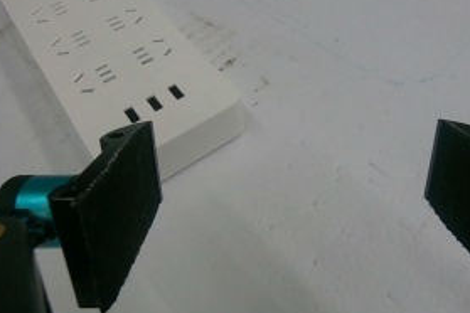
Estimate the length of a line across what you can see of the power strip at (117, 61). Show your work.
True size: about 8.6 cm
Edge pixels: (58, 96), (176, 27)
Size in the image = sqrt((176 - 58)^2 + (96 - 27)^2) = 137 px
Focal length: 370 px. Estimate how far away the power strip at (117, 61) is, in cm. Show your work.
Depth = focal length * true size / size in the image = 370 * 8.6 / 137 = 23.2 cm
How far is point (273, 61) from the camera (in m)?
0.267
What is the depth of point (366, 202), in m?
0.202
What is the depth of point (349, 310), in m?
0.172
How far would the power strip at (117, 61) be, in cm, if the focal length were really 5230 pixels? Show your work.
Depth = focal length * true size / size in the image = 5230 * 8.6 / 137 = 328.3 cm
